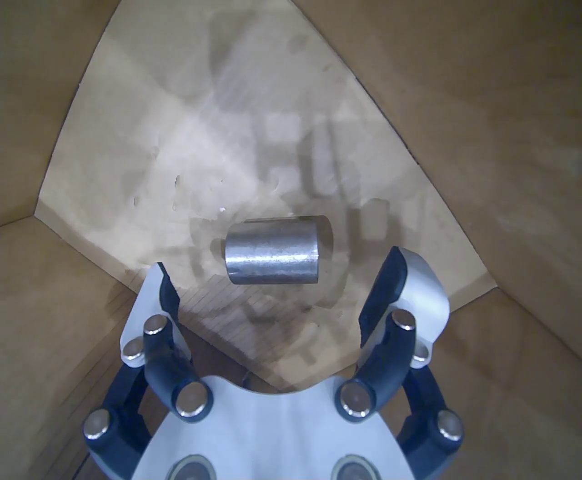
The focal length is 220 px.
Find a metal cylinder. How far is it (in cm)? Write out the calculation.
Position in the image: (273, 256)
Edges: (224, 252), (318, 250)
Span in pixels = √((318 − 224)² + (252 − 250)²) = 94 px
Real span ≈ 5.4 cm
Depth = focal length × real span ÷ span in pixels = 220 × 5.4 ÷ 94 = 12.6 cm
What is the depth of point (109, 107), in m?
0.124
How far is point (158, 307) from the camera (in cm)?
8.6
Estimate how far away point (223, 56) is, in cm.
11.1
